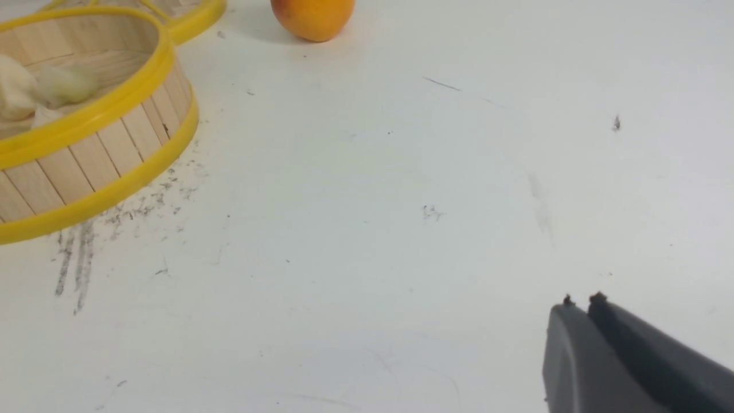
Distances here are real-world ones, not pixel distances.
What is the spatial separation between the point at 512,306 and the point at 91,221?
0.898ft

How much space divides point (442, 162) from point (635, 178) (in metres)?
0.12

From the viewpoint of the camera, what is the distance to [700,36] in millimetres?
425

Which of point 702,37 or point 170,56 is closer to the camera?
point 170,56

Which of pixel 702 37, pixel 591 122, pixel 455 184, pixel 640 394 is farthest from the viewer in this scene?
pixel 702 37

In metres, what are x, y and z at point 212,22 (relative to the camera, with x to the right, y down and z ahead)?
(-0.177, -0.207, 0.559)

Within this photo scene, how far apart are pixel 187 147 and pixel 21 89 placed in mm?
133

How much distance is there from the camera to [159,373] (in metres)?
0.26

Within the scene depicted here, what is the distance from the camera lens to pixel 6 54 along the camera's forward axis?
452 mm

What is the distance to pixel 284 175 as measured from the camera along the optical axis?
1.175 feet

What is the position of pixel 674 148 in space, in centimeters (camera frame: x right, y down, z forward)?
(18.8, -4.3, 33.1)

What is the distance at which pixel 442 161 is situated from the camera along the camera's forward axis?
1.143 feet

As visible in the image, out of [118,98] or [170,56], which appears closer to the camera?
[118,98]

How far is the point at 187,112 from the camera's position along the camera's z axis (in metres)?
0.40

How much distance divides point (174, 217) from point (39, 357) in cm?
10.8

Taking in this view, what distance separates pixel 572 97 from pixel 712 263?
16.6cm

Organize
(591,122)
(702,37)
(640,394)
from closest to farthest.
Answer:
(640,394) → (591,122) → (702,37)

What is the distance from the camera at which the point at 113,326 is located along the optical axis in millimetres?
280

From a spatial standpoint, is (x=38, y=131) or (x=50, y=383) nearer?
(x=50, y=383)

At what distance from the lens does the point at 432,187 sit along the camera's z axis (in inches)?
13.04

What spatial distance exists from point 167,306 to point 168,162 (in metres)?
0.13

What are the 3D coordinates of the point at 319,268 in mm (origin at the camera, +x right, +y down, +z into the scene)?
(-33, 29, 293)

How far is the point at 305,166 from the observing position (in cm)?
36.3
